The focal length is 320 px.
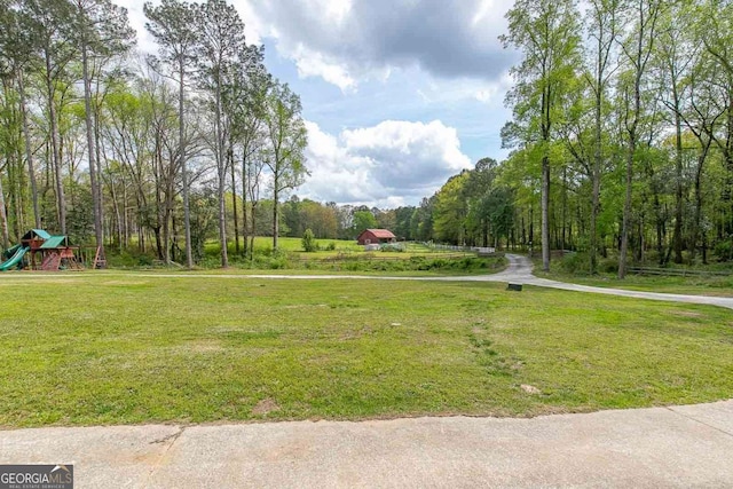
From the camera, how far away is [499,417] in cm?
312

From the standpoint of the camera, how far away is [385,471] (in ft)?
7.64

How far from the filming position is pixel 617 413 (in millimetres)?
3252

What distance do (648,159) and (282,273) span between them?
23554 millimetres

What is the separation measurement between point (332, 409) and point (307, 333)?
2652 millimetres

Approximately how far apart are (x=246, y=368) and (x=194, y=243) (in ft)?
95.5

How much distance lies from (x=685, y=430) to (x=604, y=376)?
112 cm

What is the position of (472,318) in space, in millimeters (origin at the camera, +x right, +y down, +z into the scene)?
(2347, 1649, 7191)

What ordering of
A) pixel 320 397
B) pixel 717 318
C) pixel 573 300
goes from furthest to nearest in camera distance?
1. pixel 573 300
2. pixel 717 318
3. pixel 320 397

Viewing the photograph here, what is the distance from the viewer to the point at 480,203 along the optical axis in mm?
42688

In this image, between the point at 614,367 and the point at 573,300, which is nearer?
the point at 614,367

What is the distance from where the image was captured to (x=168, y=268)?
20281mm

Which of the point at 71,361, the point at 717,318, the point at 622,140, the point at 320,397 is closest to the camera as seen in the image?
the point at 320,397

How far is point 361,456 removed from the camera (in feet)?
8.17

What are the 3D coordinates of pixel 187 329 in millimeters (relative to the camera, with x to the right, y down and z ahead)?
(-3177, 1502, 5754)

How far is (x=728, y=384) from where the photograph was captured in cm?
403

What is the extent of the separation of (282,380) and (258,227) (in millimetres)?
42740

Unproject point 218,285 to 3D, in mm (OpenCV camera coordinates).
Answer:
(-5428, 1509, 11883)

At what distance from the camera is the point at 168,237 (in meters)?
27.4

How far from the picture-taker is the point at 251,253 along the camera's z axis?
2778cm

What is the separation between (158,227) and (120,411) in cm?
2853

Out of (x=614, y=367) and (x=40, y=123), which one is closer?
(x=614, y=367)

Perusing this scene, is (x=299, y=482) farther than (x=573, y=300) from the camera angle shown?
No
